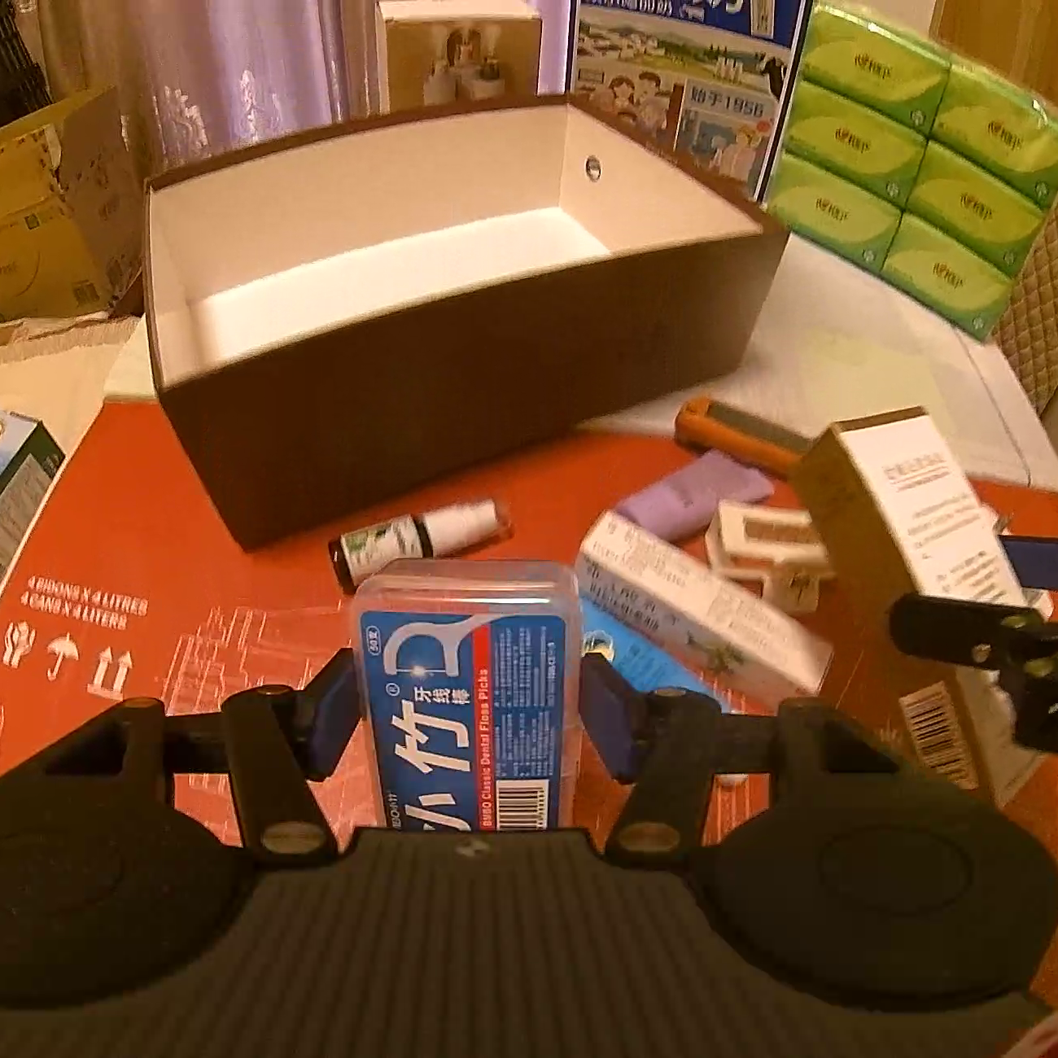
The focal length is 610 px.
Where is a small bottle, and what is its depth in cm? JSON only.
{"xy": [421, 534], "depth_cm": 28.8}
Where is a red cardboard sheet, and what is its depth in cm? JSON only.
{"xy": [163, 586], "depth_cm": 29.2}
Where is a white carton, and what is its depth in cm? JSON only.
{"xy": [699, 609], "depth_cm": 24.6}
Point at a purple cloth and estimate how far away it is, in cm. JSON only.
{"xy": [692, 492], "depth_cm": 30.0}
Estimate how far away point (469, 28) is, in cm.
37.9
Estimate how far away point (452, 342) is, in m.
0.25
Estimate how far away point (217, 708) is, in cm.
25.5
